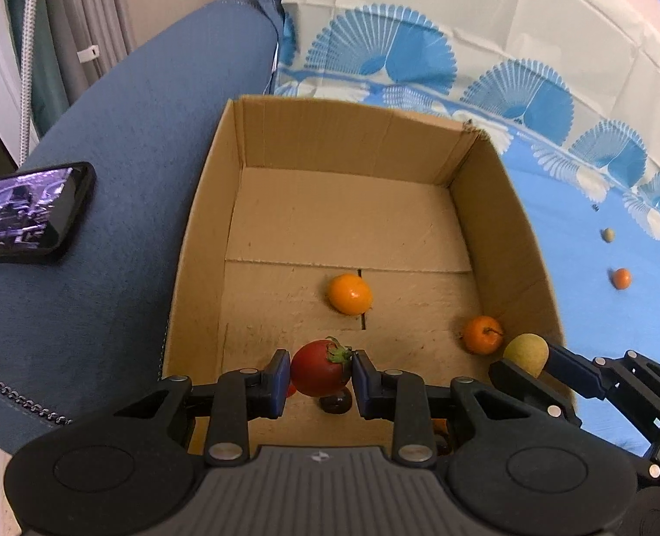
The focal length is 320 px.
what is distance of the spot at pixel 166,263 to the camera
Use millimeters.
236 mm
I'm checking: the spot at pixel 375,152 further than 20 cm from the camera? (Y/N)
Y
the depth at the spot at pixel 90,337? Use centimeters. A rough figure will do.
16 cm
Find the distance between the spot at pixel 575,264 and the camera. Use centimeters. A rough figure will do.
41 cm
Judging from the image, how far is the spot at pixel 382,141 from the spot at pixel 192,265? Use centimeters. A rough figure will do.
25 cm
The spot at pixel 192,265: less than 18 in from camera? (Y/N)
Y
